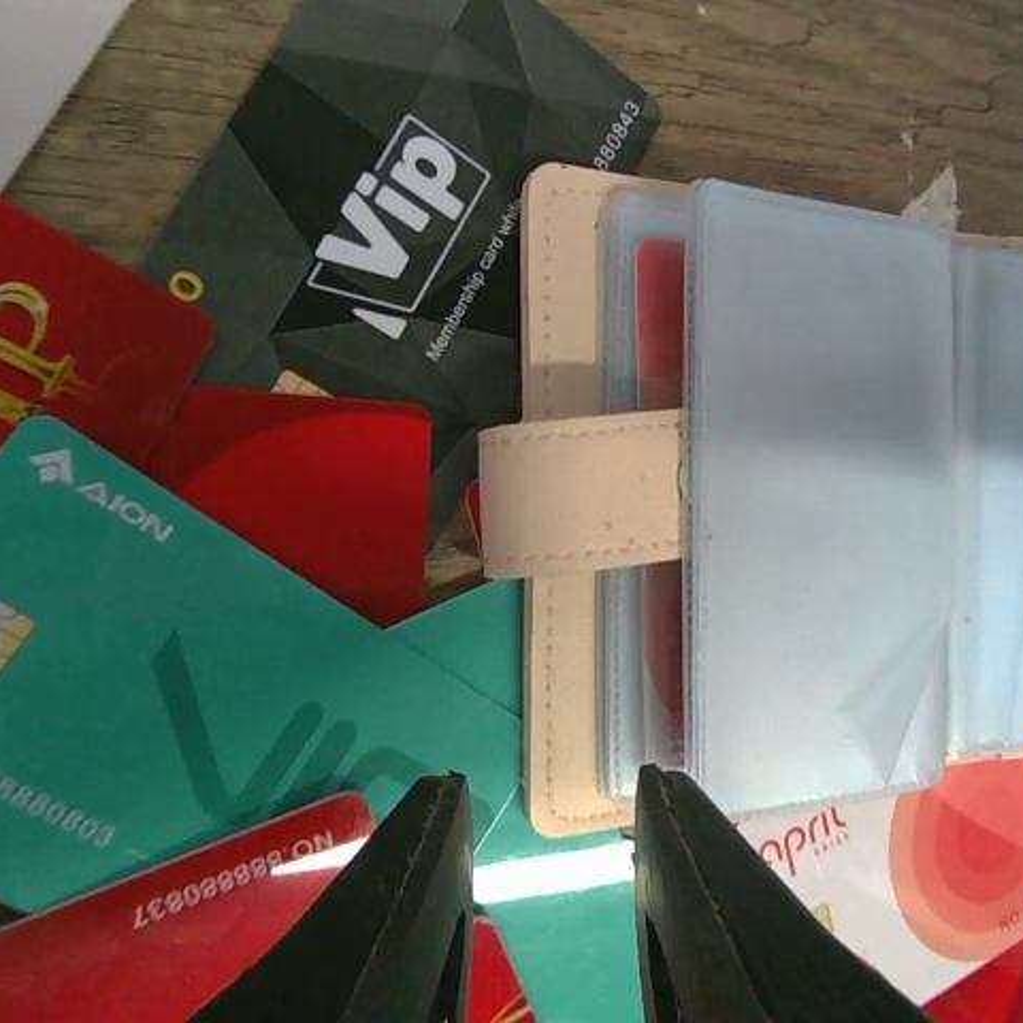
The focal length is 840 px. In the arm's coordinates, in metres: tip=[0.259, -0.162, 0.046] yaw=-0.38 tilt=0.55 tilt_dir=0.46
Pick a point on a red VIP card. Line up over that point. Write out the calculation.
Red VIP card: at (320, 480)
Going straight down, the gripper lands at: (468, 740)
Gap right in the picture ~ -0.021 m
Gap up in the picture ~ 0.040 m
Picture right, in the arm's axes = (cos(yaw), sin(yaw)) = (cos(-0.38), sin(-0.38)) = (0.929, -0.371)
Picture up, in the arm's axes = (-sin(yaw), cos(yaw)) = (0.371, 0.929)
Move = gap right * picture right + gap up * picture up = -0.021 * (0.929, -0.371) + 0.040 * (0.371, 0.929) = (-0.005, 0.045) m
Target = tip + move = (0.259, -0.162) + (-0.005, 0.045) = (0.254, -0.117) m
Distance to move = sqrt((-0.005)**2 + 0.045**2) = 0.045 m
Already lined up (within 0.02 m)? 0.045 >= 0.02, so no
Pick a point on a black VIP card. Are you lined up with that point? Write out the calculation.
Black VIP card: at (344, 229)
Going straight down, the gripper lands at: (468, 740)
Gap right in the picture ~ -0.016 m
Gap up in the picture ~ 0.076 m
Picture right, in the arm's axes = (cos(yaw), sin(yaw)) = (cos(-0.38), sin(-0.38)) = (0.929, -0.371)
Picture up, in the arm's axes = (-sin(yaw), cos(yaw)) = (0.371, 0.929)
Move = gap right * picture right + gap up * picture up = -0.016 * (0.929, -0.371) + 0.076 * (0.371, 0.929) = (0.013, 0.077) m
Target = tip + move = (0.259, -0.162) + (0.013, 0.077) = (0.272, -0.085) m
Distance to move = sqrt(0.013**2 + 0.077**2) = 0.078 m
Lined up (within 0.02 m)? 0.078 >= 0.02, so no
